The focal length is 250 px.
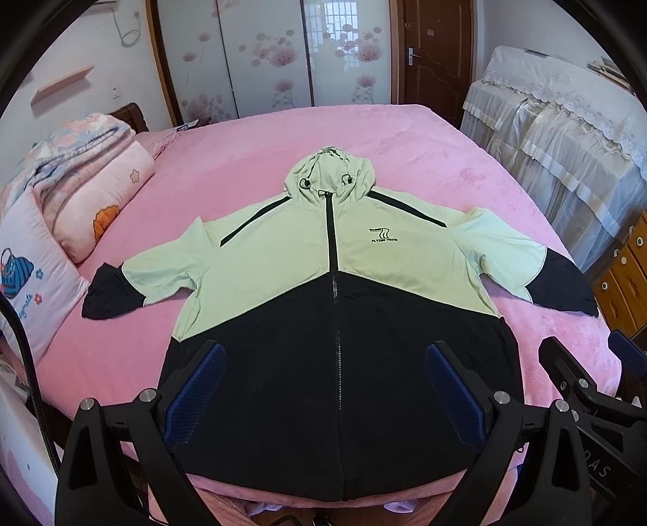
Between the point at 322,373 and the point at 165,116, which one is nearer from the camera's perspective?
the point at 322,373

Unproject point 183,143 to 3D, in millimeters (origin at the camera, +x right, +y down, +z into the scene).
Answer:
(-843, -796, 1195)

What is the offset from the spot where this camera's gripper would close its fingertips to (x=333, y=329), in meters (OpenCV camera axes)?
(0.019, 0.050, 0.242)

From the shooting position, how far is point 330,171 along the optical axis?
643 millimetres

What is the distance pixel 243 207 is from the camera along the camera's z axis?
24.52 inches

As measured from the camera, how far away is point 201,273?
46.7 centimetres

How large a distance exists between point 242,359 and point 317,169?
1.785ft

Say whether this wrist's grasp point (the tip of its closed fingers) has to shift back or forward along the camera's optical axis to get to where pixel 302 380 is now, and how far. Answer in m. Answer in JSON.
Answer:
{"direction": "forward", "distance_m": 0.195}

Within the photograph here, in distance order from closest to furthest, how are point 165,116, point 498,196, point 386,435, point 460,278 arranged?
point 386,435 < point 460,278 < point 498,196 < point 165,116

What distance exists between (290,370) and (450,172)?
72.2 cm

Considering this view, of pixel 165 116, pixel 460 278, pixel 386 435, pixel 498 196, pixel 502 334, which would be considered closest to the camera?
pixel 386 435

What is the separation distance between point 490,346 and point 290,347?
31.9 centimetres

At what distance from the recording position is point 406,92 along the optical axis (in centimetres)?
215.3

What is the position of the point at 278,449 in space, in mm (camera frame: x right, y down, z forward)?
(-56, 229, 263)

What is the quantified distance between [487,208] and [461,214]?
0.353ft

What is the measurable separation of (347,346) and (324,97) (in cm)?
220.7

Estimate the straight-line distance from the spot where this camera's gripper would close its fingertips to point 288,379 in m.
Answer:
0.232

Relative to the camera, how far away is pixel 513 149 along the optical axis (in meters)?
1.001

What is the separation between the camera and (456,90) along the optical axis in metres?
2.024

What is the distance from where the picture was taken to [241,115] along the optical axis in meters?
1.916

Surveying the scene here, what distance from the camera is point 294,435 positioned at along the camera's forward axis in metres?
0.274

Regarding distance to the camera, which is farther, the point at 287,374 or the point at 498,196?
the point at 498,196

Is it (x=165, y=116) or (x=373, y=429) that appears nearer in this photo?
(x=373, y=429)

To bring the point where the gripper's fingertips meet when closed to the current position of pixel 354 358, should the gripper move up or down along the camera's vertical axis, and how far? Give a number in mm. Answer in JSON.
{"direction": "down", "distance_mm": 86}

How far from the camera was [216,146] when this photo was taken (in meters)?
1.029

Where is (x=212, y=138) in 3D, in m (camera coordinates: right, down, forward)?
(-0.605, -0.756, 1.142)

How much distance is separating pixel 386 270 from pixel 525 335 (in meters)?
0.294
